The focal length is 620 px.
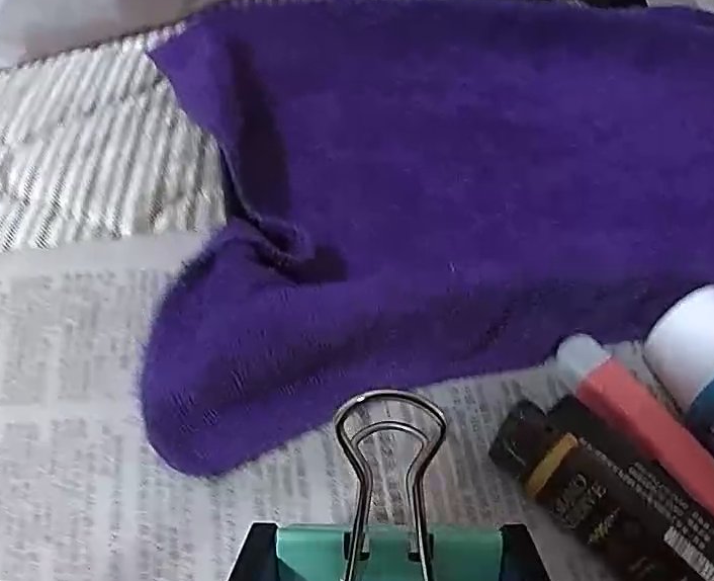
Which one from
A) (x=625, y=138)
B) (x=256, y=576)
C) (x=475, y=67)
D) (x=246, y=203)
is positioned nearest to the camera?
(x=256, y=576)

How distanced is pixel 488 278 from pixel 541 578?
0.091 m

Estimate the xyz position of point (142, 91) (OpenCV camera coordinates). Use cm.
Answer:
(-11.3, -10.8, 30.5)

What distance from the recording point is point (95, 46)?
34.6 cm

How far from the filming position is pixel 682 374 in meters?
0.165

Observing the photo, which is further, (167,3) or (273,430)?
(167,3)

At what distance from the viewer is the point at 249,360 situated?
15.4cm

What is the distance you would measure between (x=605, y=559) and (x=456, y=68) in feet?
0.835

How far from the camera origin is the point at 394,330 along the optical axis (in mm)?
163

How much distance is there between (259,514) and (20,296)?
12.0cm

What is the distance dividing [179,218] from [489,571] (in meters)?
0.181

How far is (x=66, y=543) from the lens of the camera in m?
0.143

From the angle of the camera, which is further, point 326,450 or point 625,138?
point 625,138

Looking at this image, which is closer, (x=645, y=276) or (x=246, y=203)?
(x=645, y=276)

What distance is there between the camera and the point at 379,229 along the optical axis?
8.82 inches

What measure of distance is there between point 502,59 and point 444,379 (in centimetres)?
21.3

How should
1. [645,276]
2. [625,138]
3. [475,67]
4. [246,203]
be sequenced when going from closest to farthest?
[645,276] < [246,203] < [625,138] < [475,67]

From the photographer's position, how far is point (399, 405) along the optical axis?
0.496ft

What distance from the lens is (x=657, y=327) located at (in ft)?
0.572

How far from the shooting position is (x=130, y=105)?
0.293 m

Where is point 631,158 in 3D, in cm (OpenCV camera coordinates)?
(12.9, -6.6, 27.2)

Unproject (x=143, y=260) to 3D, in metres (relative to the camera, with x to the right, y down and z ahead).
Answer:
(-0.076, -0.012, 0.214)

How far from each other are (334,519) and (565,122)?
0.734ft
